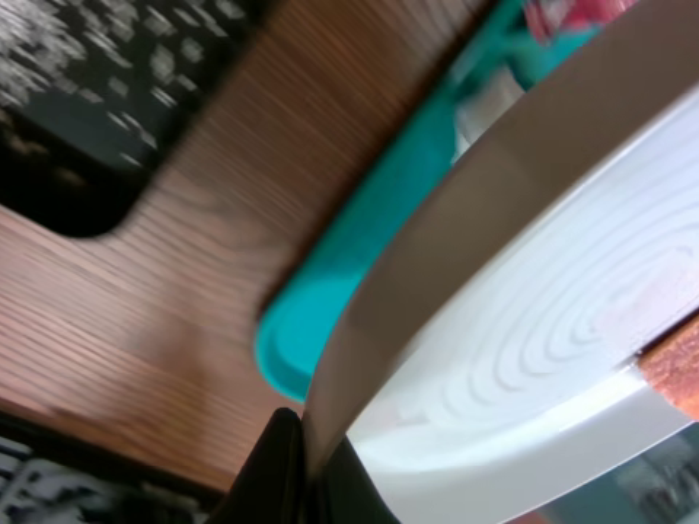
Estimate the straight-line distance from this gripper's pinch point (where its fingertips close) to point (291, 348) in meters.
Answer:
0.229

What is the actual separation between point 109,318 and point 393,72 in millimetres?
220

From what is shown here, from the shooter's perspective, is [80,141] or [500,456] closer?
[500,456]

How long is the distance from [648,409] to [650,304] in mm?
59

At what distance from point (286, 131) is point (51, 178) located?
125 mm

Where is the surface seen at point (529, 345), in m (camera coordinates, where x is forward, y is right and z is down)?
(0.133, 0.048, 0.023)

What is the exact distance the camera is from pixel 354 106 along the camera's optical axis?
259mm

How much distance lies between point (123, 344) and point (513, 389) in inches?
9.47

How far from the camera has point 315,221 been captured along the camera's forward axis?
284mm

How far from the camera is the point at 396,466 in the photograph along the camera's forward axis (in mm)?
140

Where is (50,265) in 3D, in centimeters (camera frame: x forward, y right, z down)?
(25.5, -17.1, 0.2)

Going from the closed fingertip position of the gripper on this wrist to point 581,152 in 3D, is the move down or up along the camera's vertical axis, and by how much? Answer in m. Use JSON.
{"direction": "up", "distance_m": 0.046}

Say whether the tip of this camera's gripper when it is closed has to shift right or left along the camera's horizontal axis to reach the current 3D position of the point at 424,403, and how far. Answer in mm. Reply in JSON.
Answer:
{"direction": "right", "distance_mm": 30}

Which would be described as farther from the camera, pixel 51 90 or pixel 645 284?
pixel 51 90

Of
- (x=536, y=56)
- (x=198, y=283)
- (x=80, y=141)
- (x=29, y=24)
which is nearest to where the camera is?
(x=29, y=24)

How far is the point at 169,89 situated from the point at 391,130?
12.1 centimetres

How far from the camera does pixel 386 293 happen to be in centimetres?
7.0

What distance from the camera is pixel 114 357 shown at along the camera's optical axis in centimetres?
29.2

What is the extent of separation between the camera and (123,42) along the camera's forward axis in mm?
213

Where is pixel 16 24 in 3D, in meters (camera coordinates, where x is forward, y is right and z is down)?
(0.198, -0.150, -0.108)

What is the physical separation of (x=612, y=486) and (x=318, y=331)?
0.272 m

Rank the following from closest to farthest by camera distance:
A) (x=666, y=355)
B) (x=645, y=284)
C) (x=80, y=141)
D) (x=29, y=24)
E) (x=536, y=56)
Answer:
(x=645, y=284) → (x=666, y=355) → (x=29, y=24) → (x=80, y=141) → (x=536, y=56)

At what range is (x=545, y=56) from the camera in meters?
0.257

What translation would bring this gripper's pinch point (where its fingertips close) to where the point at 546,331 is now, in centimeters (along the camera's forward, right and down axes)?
(3.7, 6.2, -1.5)

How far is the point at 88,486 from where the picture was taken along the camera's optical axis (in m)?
0.304

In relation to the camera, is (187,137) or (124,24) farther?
(187,137)

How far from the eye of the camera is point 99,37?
21.0 cm
